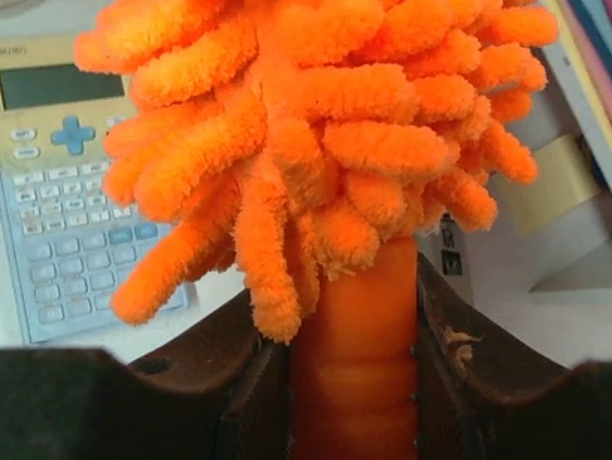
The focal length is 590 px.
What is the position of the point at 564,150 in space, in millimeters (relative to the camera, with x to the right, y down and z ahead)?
(194, -60, 424)

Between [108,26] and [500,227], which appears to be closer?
[108,26]

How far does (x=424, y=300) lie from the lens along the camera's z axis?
105mm

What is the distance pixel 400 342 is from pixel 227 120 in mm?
48

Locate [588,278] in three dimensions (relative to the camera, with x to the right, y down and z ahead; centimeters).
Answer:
(18.4, 3.2, 37.1)

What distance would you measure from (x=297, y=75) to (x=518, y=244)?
14.16 inches

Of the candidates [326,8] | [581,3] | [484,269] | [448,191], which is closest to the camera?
[326,8]

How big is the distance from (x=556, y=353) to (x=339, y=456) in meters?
0.35

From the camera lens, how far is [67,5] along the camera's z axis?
13.75 inches

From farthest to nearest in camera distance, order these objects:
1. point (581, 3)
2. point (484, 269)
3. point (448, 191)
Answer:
point (484, 269), point (581, 3), point (448, 191)

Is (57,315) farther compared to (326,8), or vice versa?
(57,315)

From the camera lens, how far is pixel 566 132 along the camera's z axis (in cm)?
43.4

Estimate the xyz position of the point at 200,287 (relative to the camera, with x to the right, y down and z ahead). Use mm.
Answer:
(-59, 32, 345)

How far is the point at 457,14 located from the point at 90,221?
0.904ft

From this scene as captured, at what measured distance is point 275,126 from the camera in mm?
88

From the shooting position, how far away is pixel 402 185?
89 mm

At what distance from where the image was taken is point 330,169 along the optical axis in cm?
8.8

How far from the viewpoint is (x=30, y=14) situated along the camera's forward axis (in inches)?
13.49

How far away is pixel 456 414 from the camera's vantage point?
0.06 meters

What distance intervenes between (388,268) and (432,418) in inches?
1.05

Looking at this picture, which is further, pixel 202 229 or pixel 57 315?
pixel 57 315

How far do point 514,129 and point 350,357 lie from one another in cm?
36.8

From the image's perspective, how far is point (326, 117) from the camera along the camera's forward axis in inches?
3.36
